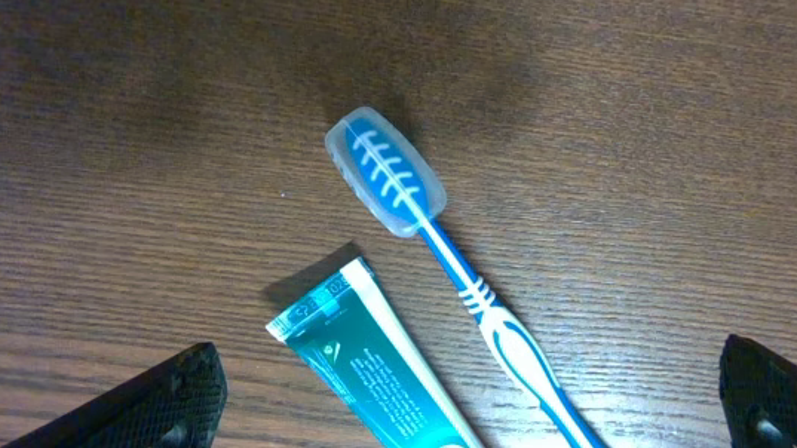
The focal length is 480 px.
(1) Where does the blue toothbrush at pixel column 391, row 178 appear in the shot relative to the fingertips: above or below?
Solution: above
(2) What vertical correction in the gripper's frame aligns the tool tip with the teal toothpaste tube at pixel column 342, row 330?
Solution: down by 0.027 metres
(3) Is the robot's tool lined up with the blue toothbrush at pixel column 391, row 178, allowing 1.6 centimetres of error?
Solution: no
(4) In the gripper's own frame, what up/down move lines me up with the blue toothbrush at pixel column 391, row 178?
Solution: up by 0.022 metres
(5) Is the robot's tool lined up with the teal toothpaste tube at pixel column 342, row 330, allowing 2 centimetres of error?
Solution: no
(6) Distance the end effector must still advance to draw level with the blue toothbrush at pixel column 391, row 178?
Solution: ~0.046 metres
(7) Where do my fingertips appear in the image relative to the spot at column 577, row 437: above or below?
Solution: above
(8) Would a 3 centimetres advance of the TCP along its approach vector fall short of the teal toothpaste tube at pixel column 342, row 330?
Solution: yes
